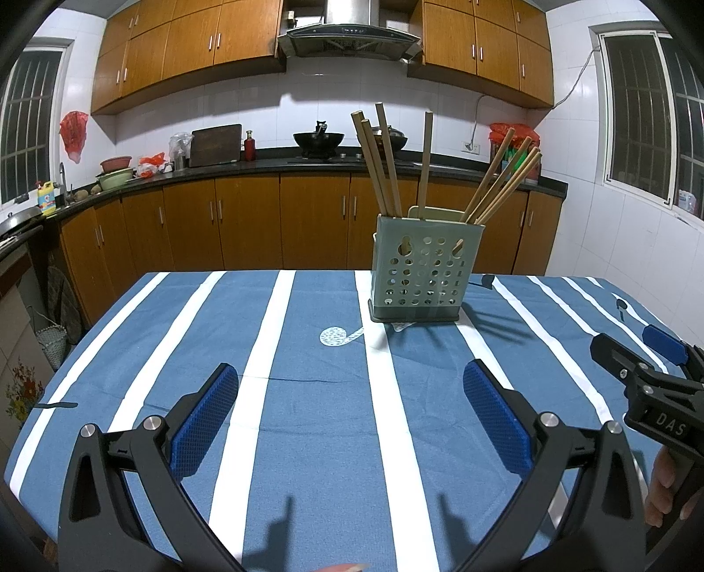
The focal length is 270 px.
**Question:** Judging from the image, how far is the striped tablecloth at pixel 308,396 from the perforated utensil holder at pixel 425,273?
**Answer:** ~19.9 cm

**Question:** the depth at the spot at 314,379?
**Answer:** ~26.3 cm

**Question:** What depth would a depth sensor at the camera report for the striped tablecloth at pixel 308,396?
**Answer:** ~24.4 cm

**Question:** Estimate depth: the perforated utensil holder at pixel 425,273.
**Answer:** ~32.8 cm

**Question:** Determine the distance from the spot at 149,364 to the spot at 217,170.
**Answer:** ~140.4 cm

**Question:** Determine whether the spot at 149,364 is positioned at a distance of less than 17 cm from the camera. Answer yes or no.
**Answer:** No

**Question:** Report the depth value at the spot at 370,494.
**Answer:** ~15.7 cm

